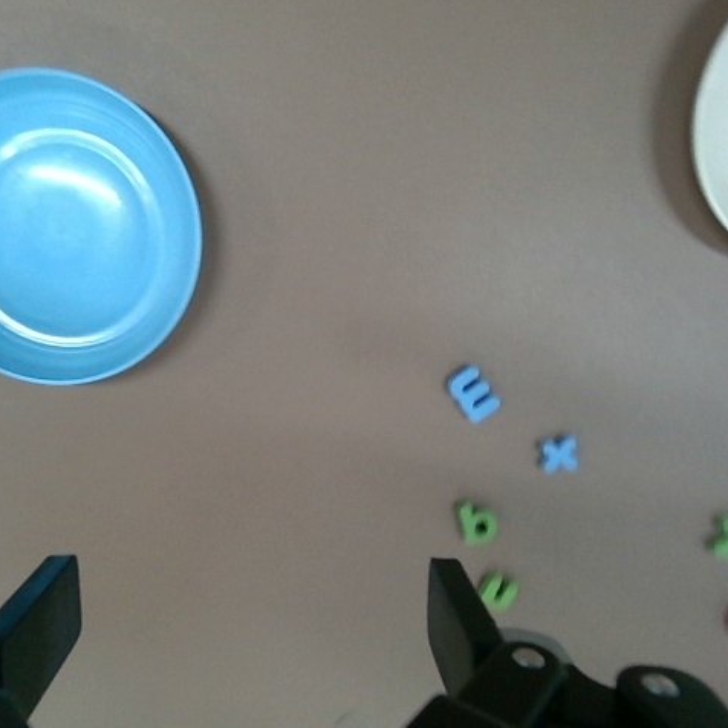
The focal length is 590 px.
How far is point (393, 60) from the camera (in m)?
0.378
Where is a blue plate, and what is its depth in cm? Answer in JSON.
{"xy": [46, 216], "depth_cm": 39.5}
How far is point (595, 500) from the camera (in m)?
0.445
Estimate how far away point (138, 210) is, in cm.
39.3
